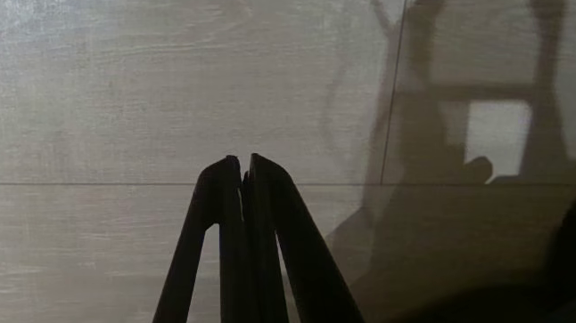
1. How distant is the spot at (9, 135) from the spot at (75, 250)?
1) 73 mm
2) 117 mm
2
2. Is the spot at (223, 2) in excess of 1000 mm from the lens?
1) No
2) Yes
1
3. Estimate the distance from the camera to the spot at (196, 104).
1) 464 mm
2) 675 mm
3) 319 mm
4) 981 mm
1
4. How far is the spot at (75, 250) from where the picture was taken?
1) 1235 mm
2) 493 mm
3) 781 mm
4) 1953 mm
2
